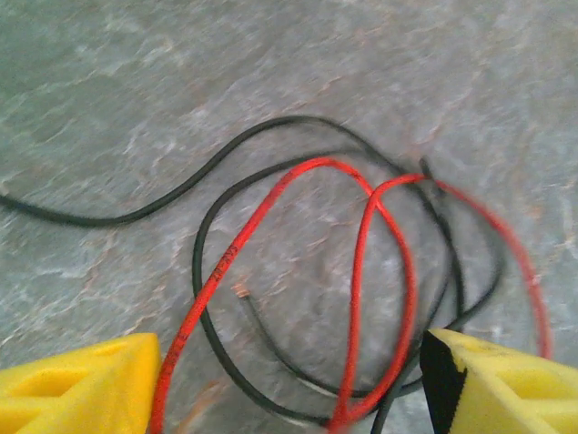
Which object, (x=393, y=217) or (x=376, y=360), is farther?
(x=393, y=217)

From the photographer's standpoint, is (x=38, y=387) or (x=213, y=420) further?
(x=213, y=420)

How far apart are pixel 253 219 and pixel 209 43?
0.09 metres

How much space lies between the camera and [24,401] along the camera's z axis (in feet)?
0.20

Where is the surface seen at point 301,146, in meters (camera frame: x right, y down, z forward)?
(0.006, -0.032, 0.162)

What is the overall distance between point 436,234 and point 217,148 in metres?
0.11

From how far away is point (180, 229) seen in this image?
0.425ft

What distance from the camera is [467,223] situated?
7.03 inches

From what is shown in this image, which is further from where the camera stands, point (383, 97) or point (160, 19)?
point (383, 97)

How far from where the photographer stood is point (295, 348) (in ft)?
0.42

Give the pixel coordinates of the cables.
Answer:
[312, 165]

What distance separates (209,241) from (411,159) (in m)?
0.11

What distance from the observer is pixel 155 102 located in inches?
5.73

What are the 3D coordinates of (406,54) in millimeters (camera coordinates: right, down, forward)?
(70, -97, 214)

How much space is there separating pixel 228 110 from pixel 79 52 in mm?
63

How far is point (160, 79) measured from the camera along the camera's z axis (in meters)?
0.15

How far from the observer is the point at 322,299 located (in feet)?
0.45

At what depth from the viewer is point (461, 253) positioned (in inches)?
6.70
